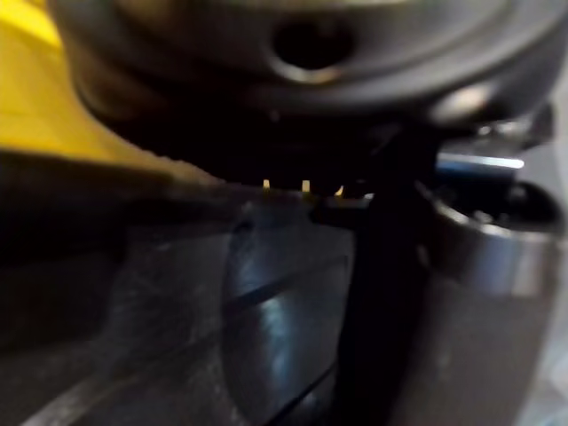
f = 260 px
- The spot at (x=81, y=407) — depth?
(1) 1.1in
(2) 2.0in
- 2
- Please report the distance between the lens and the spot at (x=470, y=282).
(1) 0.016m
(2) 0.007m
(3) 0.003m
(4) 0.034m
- 4
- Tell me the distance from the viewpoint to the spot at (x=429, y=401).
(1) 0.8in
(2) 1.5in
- 2
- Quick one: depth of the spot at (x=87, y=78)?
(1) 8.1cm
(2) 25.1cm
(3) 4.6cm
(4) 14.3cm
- 3
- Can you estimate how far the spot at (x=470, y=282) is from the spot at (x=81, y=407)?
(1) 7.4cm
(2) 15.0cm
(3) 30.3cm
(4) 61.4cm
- 1
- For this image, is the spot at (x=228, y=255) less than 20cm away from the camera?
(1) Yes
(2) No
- 1
